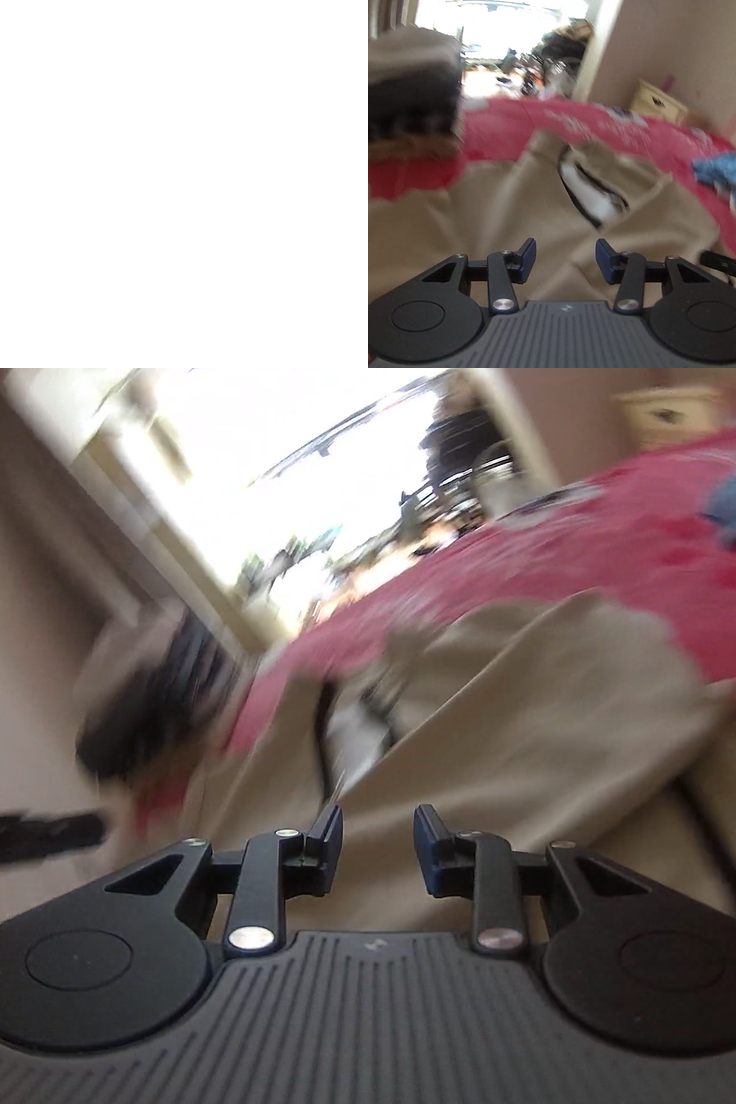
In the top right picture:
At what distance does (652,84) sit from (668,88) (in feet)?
0.814

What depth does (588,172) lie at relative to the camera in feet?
1.383

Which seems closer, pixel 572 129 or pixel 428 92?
pixel 428 92

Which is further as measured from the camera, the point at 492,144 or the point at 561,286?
the point at 492,144

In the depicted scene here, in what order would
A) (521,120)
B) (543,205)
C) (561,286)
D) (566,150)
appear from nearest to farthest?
(561,286) < (543,205) < (566,150) < (521,120)

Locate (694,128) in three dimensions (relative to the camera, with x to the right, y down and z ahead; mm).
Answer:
(1038, -426, 1263)

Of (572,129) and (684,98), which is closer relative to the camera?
(572,129)

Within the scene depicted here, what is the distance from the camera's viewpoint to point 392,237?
8.44 inches

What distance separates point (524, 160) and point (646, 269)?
11.92 inches

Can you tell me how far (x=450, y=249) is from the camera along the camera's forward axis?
9.04 inches

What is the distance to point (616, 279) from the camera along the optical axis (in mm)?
98

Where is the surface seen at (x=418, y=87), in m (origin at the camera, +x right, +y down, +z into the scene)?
(-0.213, -0.154, 0.260)

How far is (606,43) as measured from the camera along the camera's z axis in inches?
53.50

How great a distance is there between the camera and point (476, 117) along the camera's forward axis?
481mm

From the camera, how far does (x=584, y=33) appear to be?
154.1 centimetres

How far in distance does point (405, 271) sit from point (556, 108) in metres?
0.592

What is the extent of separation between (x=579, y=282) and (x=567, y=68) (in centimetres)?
201.4

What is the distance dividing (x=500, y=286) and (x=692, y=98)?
2001mm

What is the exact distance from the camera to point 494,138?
43.4cm

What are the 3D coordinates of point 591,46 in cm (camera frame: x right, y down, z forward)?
(32.3, -122.3, 156.5)

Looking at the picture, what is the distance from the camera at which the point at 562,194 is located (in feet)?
1.154

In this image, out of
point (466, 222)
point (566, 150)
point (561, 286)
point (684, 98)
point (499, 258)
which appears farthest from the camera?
point (684, 98)

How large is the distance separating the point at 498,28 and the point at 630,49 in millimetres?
1981
